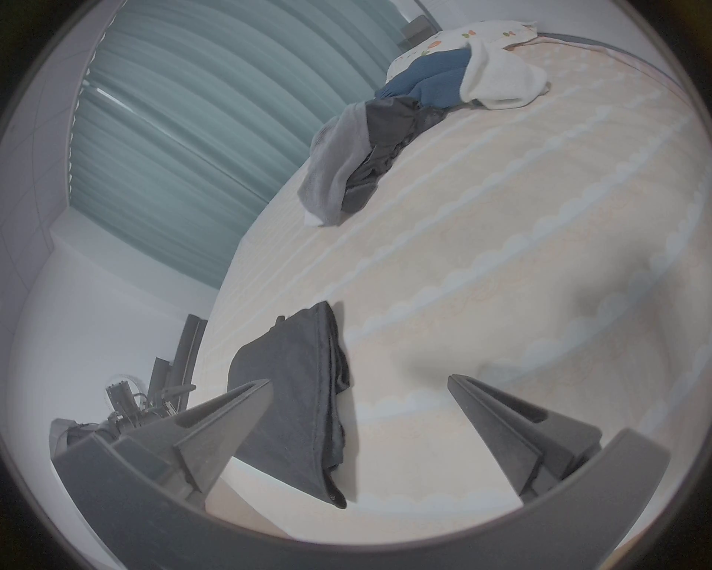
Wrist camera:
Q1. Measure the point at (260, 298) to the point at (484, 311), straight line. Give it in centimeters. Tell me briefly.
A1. Best guess: 45.6cm.

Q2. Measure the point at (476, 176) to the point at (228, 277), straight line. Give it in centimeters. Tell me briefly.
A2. Best guess: 127.2cm.

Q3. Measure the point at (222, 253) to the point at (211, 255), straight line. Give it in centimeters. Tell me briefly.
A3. Best guess: 15.6cm.

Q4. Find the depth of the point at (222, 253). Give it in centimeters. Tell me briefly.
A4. Somewhere near 188.2cm.

